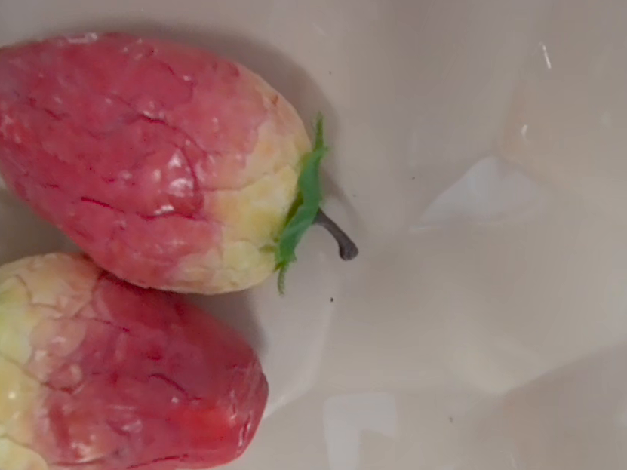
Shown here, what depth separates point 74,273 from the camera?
0.119 meters

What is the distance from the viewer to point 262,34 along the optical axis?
14.1 cm

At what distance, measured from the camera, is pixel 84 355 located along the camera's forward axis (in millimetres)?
113

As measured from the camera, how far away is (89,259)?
0.125 metres

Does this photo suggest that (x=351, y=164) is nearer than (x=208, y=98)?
No

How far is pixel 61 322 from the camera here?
113 mm

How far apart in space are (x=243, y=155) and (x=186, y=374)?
0.166ft

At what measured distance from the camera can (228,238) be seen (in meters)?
0.116

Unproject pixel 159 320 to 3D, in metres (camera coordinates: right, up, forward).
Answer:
(-0.037, -0.020, 0.122)

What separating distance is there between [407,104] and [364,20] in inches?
0.97

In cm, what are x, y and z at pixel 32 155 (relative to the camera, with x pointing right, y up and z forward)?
(-5.9, 1.5, 11.2)

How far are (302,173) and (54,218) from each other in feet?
0.187

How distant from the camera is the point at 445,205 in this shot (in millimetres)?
159

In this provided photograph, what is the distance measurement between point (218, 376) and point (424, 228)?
7.6cm

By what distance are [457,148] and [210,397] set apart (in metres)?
0.099

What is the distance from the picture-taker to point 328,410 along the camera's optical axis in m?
0.160

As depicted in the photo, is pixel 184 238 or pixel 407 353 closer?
pixel 184 238

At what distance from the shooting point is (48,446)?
0.110m

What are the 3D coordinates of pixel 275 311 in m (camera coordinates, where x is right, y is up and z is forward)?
(-0.011, -0.022, 0.153)

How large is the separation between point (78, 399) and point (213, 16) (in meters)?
0.094

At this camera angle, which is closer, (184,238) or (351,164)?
(184,238)
